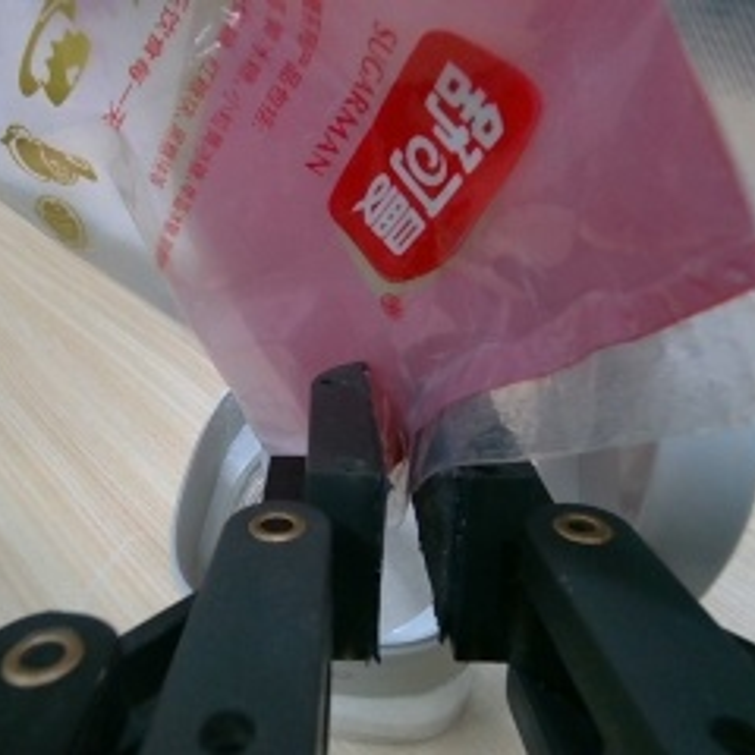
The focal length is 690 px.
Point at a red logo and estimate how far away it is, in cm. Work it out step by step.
Position in the image: (441, 146)
Endpoints: (371, 267), (493, 57)
Size in the image = sqrt((493 - 371)**2 + (267 - 57)**2) = 243 px
Actual size ~ 2.7 cm
Depth = focal length * actual size / size in the image = 690 * 2.7 / 243 = 7.7 cm
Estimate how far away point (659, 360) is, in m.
0.069
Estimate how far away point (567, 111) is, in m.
0.064
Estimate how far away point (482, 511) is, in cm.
7.7
